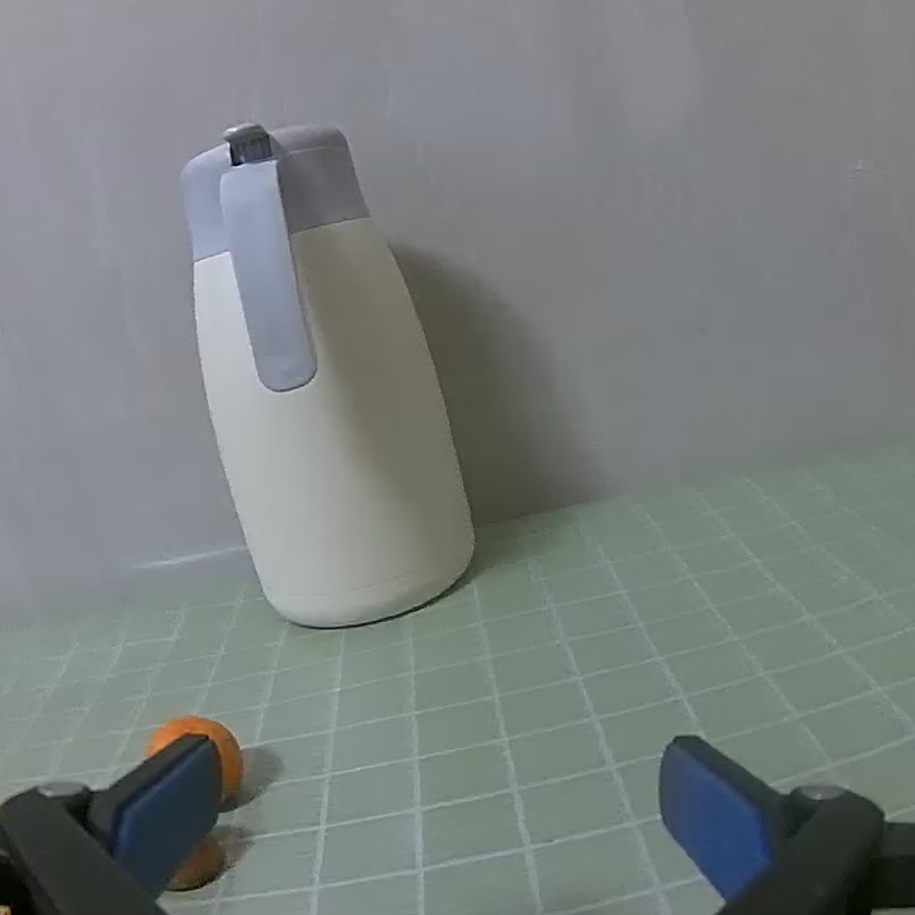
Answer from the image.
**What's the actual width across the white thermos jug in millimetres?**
Just about 117 millimetres.

